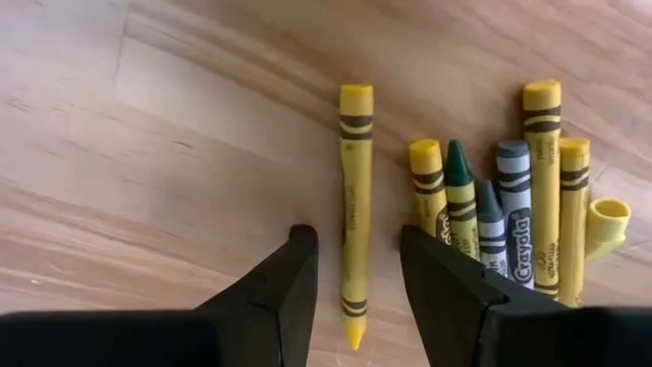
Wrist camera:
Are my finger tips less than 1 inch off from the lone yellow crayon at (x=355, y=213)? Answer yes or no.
yes
